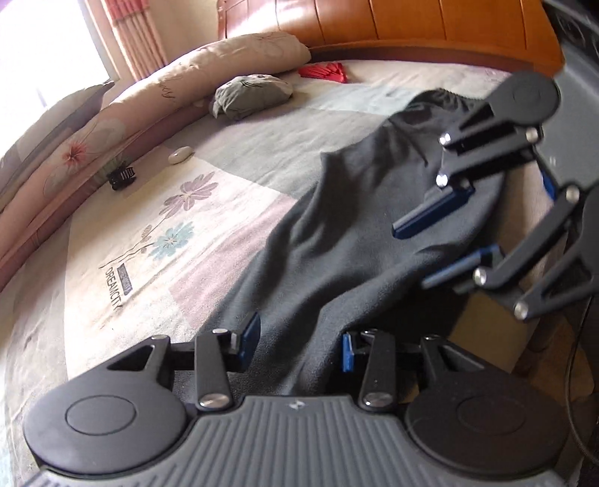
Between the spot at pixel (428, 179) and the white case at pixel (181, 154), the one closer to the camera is the spot at pixel (428, 179).
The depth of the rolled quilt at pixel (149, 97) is sixty-three centimetres.
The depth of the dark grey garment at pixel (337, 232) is twenty-four centimetres.
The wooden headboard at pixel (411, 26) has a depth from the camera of sixty centimetres.
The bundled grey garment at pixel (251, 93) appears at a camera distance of fifty-six centimetres.
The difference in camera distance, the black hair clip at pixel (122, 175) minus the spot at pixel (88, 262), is eighteen centimetres.
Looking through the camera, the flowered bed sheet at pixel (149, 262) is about thirty-two centimetres away.
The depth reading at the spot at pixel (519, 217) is twenty centimetres.
